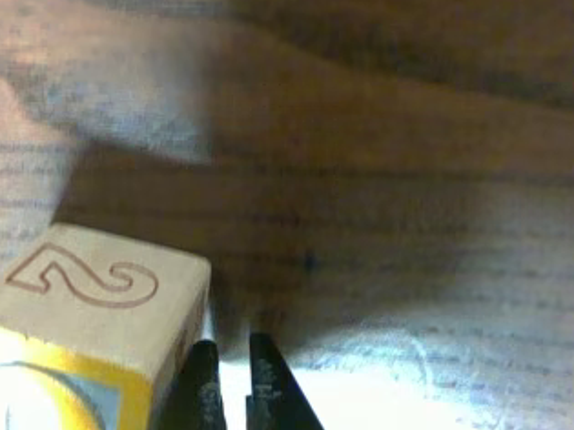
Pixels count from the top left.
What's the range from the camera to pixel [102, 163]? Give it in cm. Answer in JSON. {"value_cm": 9.3}
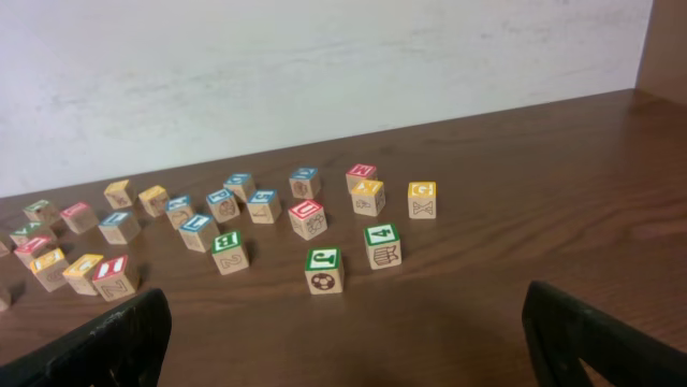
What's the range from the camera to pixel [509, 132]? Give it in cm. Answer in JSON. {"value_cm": 53.7}
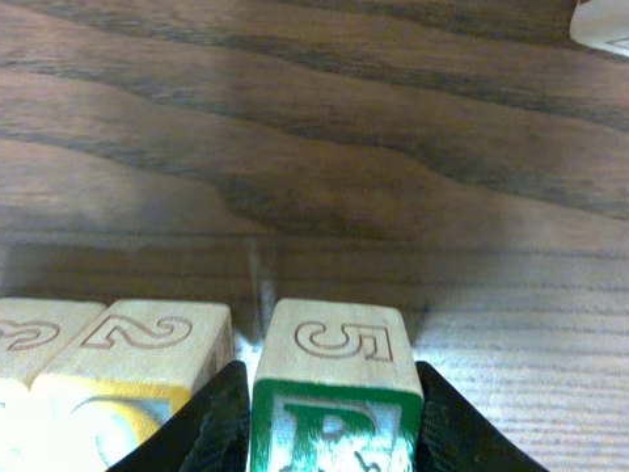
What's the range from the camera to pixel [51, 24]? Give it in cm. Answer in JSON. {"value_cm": 8.5}
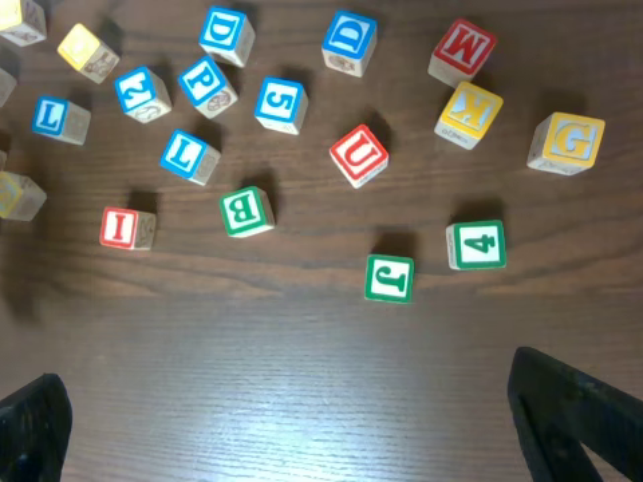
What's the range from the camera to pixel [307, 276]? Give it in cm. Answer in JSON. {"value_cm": 33.3}
